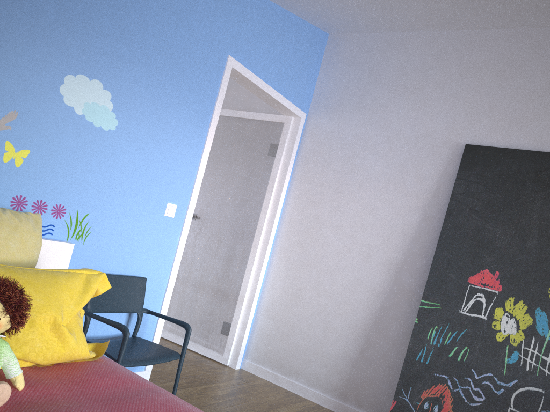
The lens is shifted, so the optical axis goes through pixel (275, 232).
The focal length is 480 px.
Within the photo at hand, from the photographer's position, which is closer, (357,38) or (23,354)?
(23,354)

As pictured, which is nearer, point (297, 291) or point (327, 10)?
point (327, 10)

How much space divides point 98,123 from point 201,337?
7.06 ft

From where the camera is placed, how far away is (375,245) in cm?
341

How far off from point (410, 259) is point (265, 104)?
1.86m

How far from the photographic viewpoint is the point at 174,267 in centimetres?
298

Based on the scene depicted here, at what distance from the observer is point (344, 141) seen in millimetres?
3679

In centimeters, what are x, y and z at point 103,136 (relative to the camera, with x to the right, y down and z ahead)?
(-86, -48, 239)

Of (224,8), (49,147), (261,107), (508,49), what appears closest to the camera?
(49,147)

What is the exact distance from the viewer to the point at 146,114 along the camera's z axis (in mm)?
2581

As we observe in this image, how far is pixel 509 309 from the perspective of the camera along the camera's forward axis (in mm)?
2783

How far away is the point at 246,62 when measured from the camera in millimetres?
3155

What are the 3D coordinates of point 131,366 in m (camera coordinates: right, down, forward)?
(-0.69, 0.64, 2.28)

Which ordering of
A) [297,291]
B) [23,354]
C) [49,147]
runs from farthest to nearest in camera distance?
[297,291] → [49,147] → [23,354]

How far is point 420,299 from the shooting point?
319cm

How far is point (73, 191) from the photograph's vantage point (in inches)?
91.2

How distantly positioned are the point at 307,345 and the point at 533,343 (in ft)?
4.99

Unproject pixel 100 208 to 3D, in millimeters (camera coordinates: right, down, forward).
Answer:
(-903, -123, 2464)

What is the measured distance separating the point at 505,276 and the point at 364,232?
3.27ft

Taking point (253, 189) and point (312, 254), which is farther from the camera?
point (253, 189)

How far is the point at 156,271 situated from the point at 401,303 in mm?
1644

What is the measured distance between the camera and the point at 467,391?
9.15 feet

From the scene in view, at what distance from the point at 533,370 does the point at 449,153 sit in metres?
1.45
